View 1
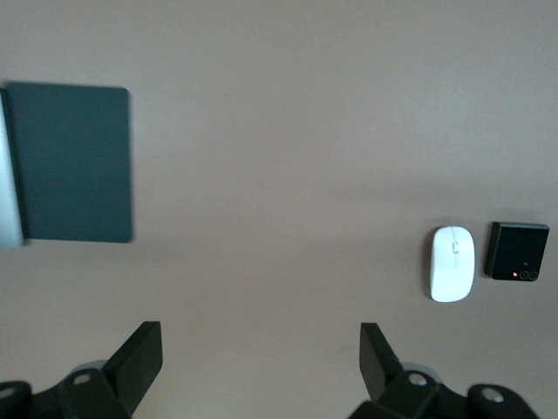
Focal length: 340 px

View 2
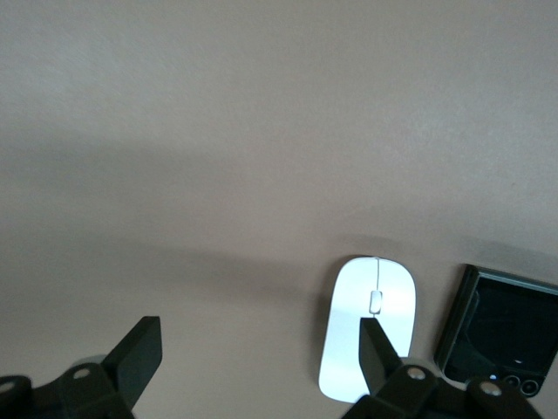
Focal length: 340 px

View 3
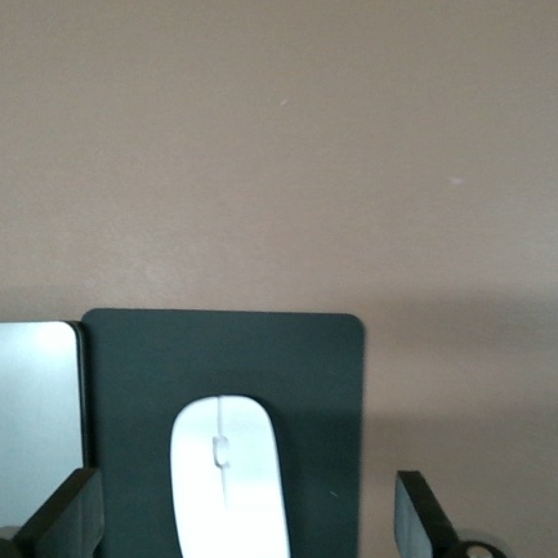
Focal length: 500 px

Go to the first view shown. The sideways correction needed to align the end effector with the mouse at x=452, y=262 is 10 in to the right.
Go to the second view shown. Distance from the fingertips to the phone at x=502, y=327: 7 in.
